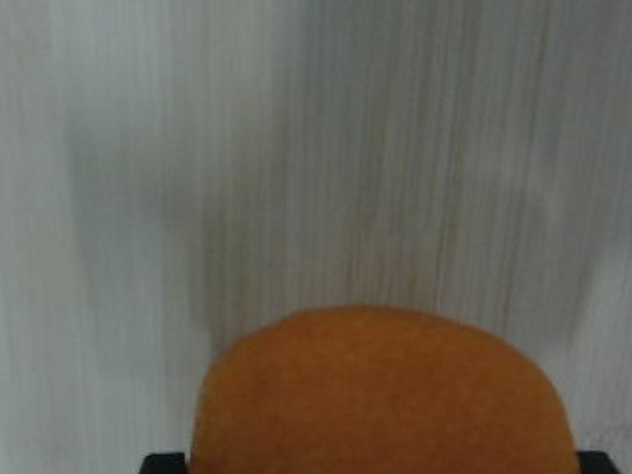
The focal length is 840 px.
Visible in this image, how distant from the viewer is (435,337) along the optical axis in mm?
150

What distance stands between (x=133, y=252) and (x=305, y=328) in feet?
0.14

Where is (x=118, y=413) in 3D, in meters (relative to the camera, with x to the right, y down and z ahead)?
(-0.044, 0.039, 0.188)

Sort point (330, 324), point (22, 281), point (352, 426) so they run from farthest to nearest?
point (22, 281) > point (330, 324) > point (352, 426)

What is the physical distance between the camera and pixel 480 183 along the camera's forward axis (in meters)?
0.17

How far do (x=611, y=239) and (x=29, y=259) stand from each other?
4.82 inches

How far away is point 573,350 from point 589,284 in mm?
16

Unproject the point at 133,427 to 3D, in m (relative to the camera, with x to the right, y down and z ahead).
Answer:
(-0.041, 0.043, 0.190)

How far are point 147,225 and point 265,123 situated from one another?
0.105ft

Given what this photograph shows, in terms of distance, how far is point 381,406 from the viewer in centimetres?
13.3

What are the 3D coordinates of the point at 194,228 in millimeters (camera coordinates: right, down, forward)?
(-25, -2, 171)

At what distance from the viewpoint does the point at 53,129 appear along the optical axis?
0.16 metres

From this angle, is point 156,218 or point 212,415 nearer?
point 212,415

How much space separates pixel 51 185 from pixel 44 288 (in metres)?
0.02

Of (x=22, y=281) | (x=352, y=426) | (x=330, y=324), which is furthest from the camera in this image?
(x=22, y=281)

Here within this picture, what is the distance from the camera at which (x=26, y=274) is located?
17.2cm

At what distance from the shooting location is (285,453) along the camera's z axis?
0.13 meters

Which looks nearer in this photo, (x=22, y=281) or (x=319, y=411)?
(x=319, y=411)

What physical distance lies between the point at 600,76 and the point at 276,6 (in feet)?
0.22

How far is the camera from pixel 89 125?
0.16m

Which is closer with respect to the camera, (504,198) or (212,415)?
(212,415)

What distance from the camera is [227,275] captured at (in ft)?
0.58

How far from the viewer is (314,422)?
0.13 metres
